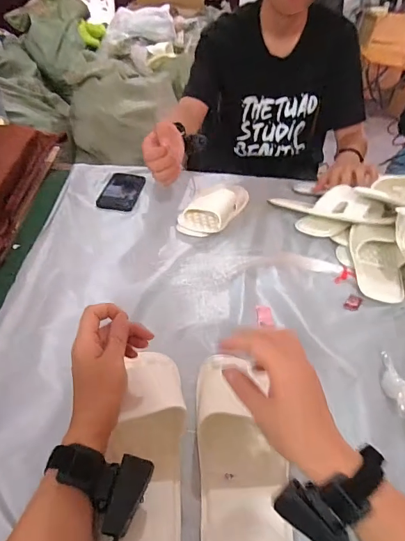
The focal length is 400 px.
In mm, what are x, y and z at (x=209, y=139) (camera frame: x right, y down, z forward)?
(20, -394, 1259)

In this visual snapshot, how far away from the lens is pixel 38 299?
61.6 cm

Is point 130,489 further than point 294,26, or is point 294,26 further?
point 294,26

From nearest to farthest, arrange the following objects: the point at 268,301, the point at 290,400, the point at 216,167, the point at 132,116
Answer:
the point at 290,400 < the point at 268,301 < the point at 216,167 < the point at 132,116

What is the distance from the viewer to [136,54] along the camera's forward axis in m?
2.33

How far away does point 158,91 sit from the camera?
1916mm

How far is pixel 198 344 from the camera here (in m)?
0.59

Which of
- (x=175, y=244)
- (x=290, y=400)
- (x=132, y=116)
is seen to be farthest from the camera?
(x=132, y=116)

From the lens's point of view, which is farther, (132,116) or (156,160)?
(132,116)

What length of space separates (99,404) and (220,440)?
5.86 inches

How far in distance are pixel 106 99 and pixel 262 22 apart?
0.83m

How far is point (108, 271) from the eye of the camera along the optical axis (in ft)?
2.27

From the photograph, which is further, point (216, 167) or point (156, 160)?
point (216, 167)

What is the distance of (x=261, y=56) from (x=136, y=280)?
84.4 cm

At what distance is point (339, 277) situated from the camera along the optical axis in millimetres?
759

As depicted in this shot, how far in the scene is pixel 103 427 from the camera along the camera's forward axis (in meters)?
0.38

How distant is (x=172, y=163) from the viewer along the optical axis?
2.404 feet

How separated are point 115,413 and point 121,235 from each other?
1.444 feet

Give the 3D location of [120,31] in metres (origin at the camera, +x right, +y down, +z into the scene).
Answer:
(-0.504, -1.441, 2.535)

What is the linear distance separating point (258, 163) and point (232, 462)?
1.00 m

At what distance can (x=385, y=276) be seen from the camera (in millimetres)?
737

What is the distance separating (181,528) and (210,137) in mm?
1094

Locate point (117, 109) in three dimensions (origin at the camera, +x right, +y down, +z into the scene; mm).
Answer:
(-364, -678, 1751)
